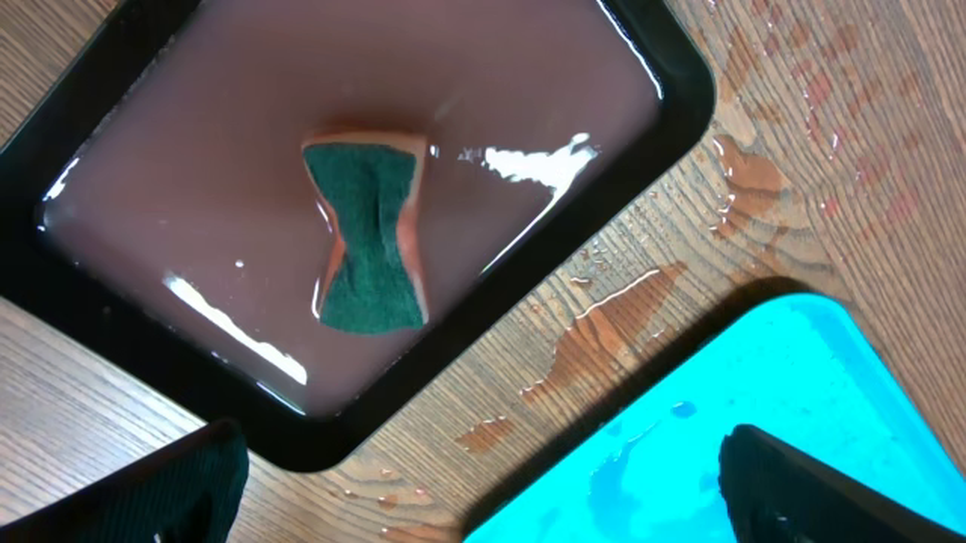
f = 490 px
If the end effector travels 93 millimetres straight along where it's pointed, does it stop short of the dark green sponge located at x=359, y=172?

Yes.

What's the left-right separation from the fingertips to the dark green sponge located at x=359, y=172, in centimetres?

Left 5.2 centimetres.

